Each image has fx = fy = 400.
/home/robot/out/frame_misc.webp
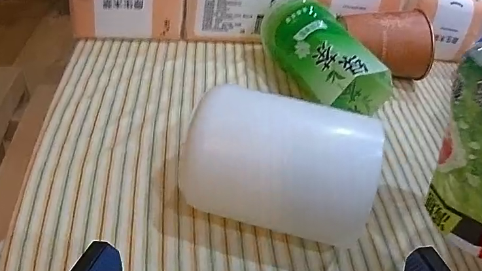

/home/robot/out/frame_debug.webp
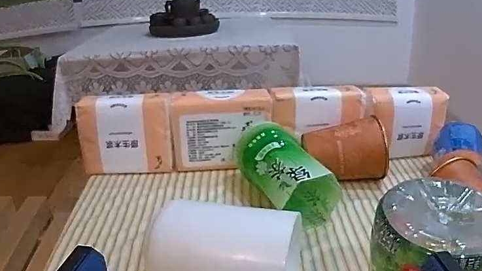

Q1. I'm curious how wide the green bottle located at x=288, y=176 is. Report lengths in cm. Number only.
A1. 5.6

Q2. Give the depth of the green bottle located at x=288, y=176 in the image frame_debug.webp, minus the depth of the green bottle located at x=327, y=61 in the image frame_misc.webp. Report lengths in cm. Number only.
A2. 5.5

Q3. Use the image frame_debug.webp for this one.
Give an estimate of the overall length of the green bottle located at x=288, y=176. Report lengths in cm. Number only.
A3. 12.2

